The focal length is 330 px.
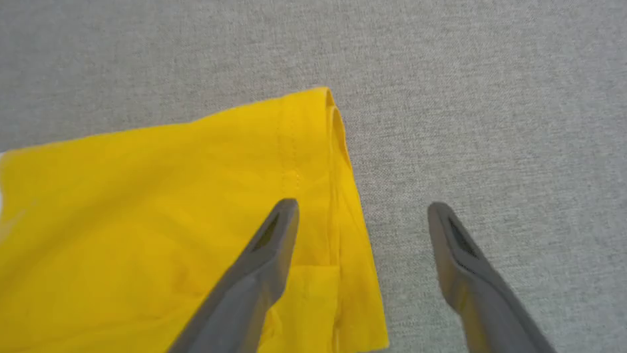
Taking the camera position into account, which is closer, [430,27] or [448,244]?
[448,244]

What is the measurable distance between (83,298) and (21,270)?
30mm

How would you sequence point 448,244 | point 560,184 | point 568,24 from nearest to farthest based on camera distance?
point 448,244 < point 560,184 < point 568,24

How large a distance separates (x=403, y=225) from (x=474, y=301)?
0.060 metres

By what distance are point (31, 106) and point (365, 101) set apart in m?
0.158

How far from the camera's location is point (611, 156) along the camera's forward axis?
125 millimetres

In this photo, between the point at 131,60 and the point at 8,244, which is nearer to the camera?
the point at 8,244

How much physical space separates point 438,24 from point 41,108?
0.630ft

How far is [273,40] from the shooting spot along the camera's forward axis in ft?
0.517

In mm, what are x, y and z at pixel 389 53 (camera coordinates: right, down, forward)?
(35, -57, 148)

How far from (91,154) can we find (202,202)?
0.177 ft

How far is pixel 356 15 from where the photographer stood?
0.513 ft

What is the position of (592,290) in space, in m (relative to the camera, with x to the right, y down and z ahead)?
(0.108, 0.044, 0.114)

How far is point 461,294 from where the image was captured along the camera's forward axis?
0.247 ft

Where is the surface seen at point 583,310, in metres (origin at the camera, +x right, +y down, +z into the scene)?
(0.103, 0.052, 0.113)

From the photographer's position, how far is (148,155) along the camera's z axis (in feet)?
0.465

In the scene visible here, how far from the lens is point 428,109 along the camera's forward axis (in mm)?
138

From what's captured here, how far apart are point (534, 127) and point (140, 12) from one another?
0.197 m

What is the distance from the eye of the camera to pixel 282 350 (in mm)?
123

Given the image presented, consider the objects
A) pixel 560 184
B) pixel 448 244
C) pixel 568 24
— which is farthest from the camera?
pixel 568 24

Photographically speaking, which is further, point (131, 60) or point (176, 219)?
point (131, 60)

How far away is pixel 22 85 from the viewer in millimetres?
170

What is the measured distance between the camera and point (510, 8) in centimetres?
14.9
